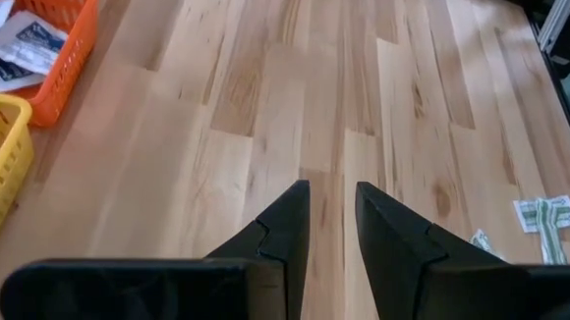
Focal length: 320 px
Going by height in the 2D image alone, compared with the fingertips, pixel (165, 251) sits lower.
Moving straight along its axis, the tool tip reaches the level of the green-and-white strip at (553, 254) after 18cm.
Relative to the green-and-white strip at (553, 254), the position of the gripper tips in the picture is higher.
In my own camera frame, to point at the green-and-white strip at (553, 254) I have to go down.
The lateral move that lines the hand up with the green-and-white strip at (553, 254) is 26cm to the right.
